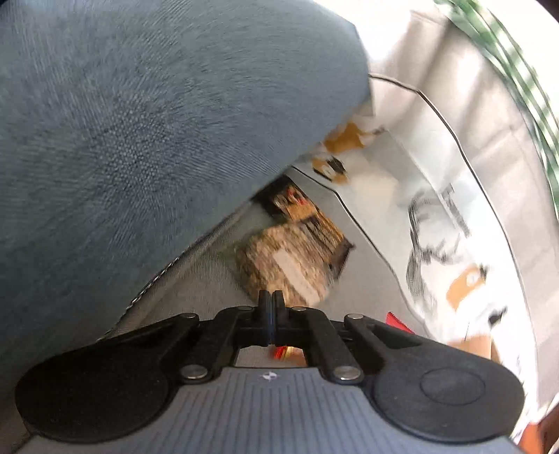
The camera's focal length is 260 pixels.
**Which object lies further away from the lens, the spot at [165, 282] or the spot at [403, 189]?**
The spot at [403, 189].

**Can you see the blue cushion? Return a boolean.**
True

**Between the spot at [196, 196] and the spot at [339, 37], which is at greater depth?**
The spot at [339, 37].

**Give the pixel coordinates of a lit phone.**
Not visible.

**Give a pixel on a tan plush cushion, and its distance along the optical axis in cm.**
Tan plush cushion not visible.

